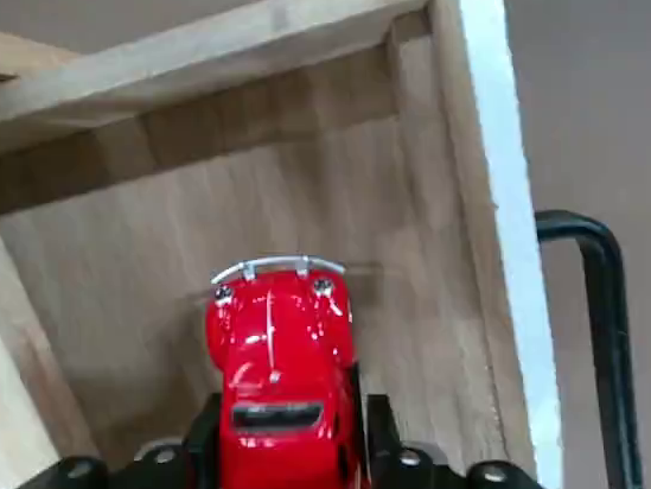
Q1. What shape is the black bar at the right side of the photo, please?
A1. It is a bar with a rounded bend near its top, like a handle.

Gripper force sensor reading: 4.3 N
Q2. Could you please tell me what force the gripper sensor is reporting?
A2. 4.3 N

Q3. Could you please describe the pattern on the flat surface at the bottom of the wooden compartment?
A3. It has a streaky wood-grain pattern in light brown tones.

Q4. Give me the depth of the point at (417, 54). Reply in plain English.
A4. The distance from the camera to the point at (417, 54) is 12.5 cm.

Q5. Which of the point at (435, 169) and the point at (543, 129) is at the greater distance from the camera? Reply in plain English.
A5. Depth comparison of the point at (435, 169) and the point at (543, 129): the farther is the point at (543, 129).

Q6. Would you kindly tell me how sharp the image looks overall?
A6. The image looks a little soft and grainy rather than perfectly crisp.

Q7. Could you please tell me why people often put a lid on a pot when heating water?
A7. A lid keeps the heat in, so the water boils faster.

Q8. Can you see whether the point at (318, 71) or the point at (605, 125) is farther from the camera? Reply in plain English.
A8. As for the point at (318, 71) and the point at (605, 125), the farther away is the point at (605, 125).

